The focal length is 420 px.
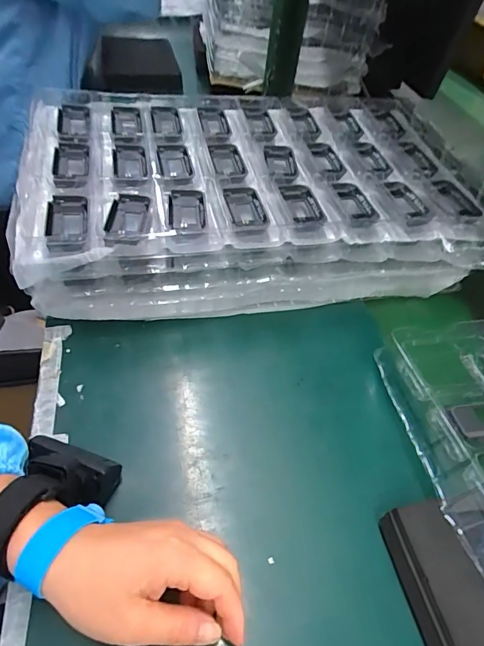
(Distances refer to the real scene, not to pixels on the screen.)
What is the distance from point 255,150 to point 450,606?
52.0 cm

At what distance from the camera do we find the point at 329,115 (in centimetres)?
62.0

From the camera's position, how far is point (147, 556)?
0.24m

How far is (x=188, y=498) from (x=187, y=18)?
1.31 metres

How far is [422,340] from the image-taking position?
0.43 meters

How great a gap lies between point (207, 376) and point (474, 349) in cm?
27.4

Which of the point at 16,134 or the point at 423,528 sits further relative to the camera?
the point at 16,134

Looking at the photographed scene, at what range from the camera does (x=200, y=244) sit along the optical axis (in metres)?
0.40

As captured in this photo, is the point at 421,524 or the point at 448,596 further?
the point at 421,524

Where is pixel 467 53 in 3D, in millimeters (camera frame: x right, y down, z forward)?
(597, -711, 1146)

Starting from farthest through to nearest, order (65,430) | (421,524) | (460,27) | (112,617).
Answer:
(460,27)
(65,430)
(421,524)
(112,617)

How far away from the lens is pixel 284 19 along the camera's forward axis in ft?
2.01

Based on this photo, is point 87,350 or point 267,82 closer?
point 87,350

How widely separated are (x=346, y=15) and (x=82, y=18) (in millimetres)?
454

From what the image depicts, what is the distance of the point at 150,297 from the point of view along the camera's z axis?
1.419ft

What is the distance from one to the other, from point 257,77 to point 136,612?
0.86 meters

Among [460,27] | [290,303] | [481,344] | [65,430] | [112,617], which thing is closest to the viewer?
[112,617]

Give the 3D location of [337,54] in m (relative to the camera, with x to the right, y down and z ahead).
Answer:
(0.184, -0.512, 0.832)

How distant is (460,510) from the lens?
298mm

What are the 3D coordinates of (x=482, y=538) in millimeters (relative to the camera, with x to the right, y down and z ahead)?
(169, 152, 283)

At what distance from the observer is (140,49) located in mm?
970

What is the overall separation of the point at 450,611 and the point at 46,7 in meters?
0.89

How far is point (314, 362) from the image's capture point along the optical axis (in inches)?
17.07
